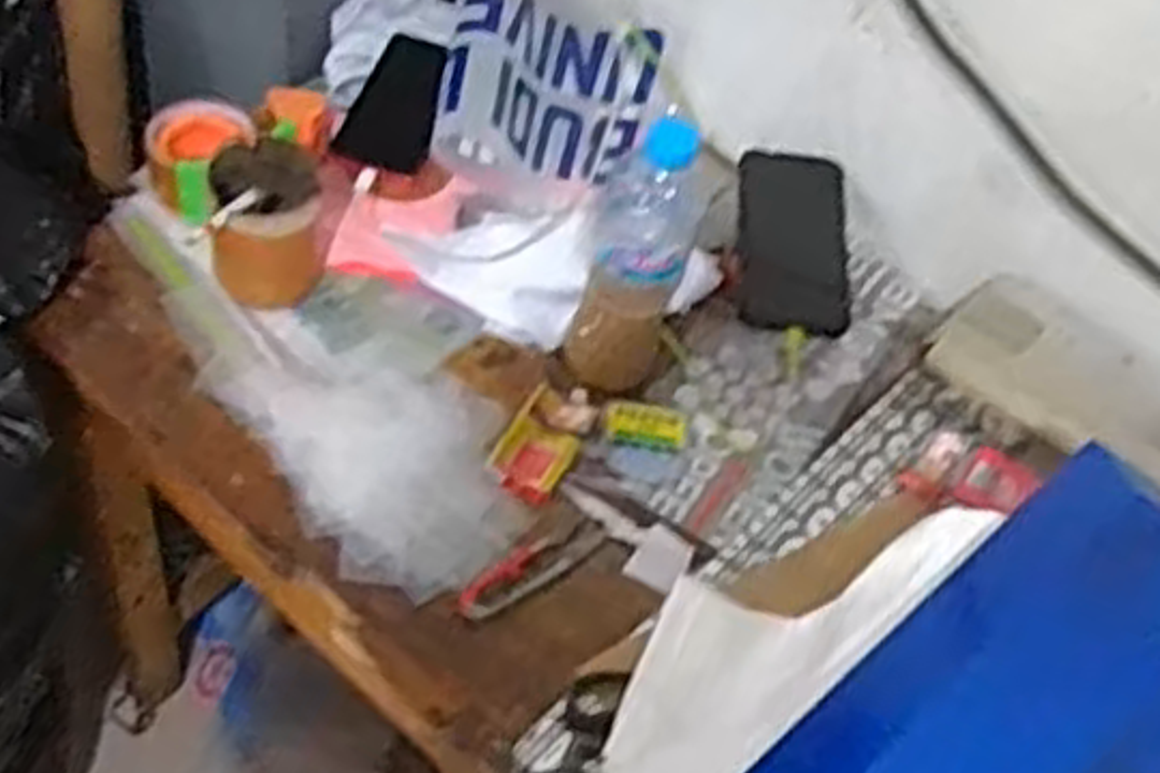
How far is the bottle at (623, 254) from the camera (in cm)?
90.7
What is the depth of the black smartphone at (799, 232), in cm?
101.9
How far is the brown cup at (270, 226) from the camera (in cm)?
96.8
